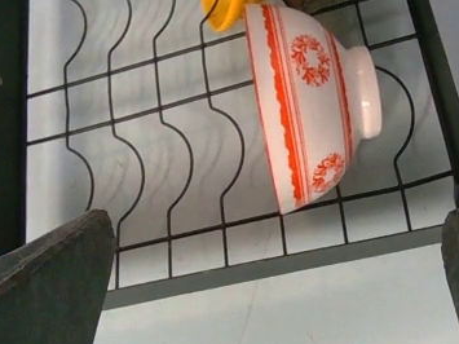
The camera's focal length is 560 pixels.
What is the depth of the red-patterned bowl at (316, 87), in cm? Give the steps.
True span ≈ 8.6 cm
Edge pixels: (303, 13), (334, 185)
Span in the image = √((334 − 303)² + (185 − 13)²) = 175 px
Depth = focal length × true span ÷ span in the image = 560 × 8.6 ÷ 175 = 27.5 cm
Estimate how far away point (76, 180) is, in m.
0.372
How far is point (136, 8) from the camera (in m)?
0.405
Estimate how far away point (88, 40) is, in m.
0.405
